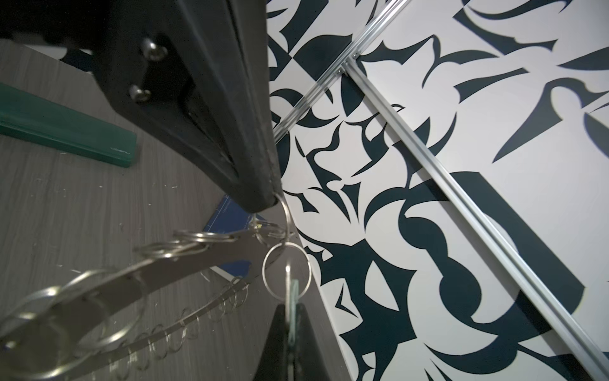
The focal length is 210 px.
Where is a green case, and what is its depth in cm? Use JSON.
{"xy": [98, 143], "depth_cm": 36.1}
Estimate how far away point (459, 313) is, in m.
0.44
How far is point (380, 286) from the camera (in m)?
0.54
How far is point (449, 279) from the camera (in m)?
0.46
